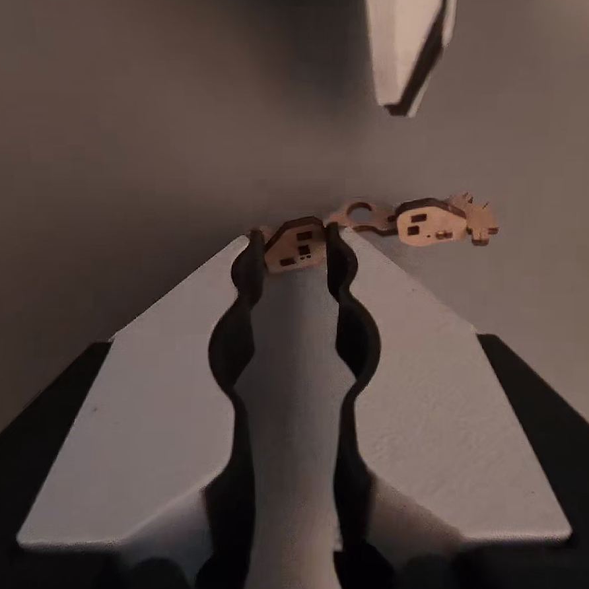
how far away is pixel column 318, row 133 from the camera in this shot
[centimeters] Roughly 18.6 cm from the viewpoint.
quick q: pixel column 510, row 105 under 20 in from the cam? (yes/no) Yes.
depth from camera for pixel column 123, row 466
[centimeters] 7.3 cm.
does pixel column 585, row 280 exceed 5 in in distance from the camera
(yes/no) Yes.
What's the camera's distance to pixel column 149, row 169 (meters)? The camera is 0.171 m from pixel column 149, row 169.
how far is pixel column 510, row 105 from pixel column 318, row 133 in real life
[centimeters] They're about 8.0 cm apart.
